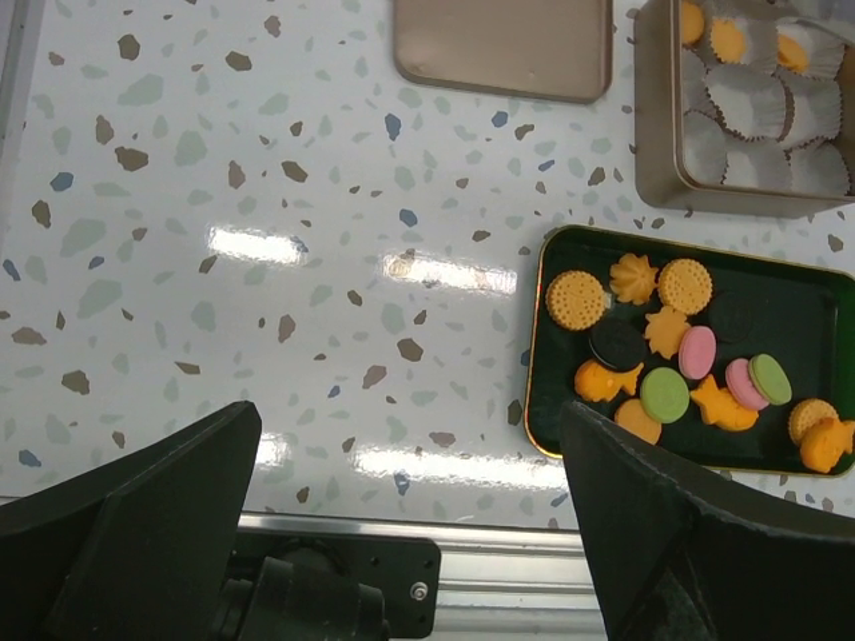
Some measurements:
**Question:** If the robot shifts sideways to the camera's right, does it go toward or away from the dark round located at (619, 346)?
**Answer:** Toward.

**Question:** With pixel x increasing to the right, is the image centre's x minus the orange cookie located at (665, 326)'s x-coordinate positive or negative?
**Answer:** Negative.

